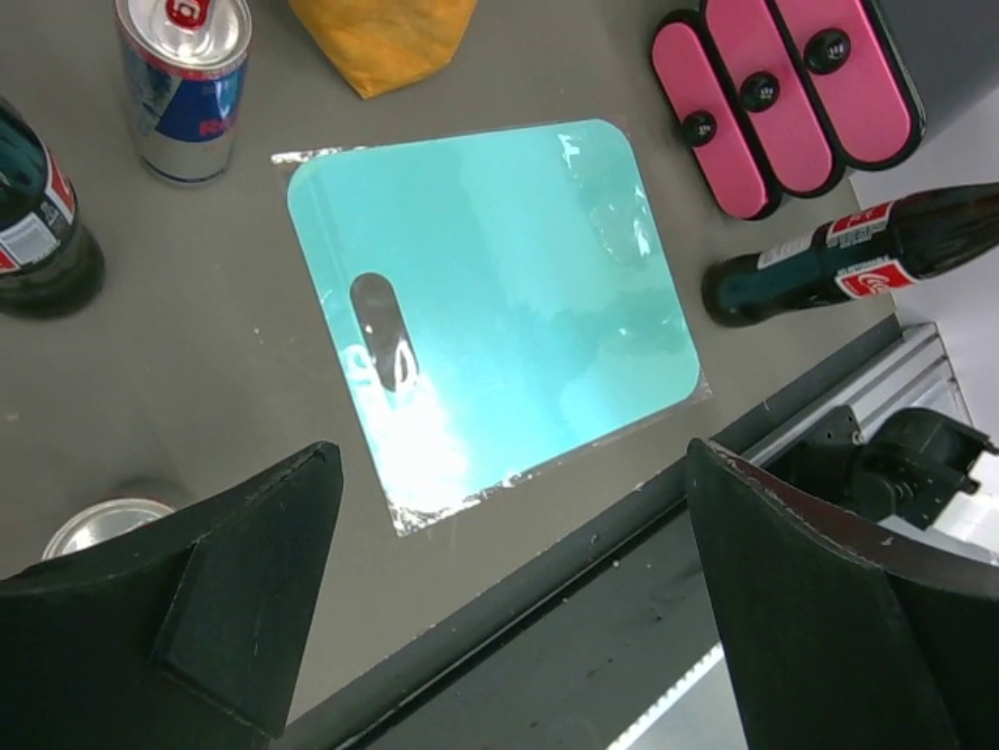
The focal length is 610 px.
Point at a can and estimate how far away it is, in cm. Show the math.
Pixel: (184, 47)
Edges: (130, 92), (241, 92)
Size in pixels = 241 - 130 = 111 px
True size ≈ 4.9 cm
Distance from the camera = focal length × true size / size in pixels = 610 × 4.9 / 111 = 26.9 cm
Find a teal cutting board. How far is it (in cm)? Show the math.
Pixel: (490, 272)
Edges: (446, 137), (553, 459)
Size in pixels = √((553 - 446)² + (459 - 137)²) = 339 px
True size ≈ 25.5 cm
Distance from the camera = focal length × true size / size in pixels = 610 × 25.5 / 339 = 45.9 cm
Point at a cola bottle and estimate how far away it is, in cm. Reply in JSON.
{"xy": [899, 242], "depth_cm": 40.7}
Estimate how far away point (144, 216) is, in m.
0.35
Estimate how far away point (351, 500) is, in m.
0.40
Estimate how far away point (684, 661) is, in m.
0.50
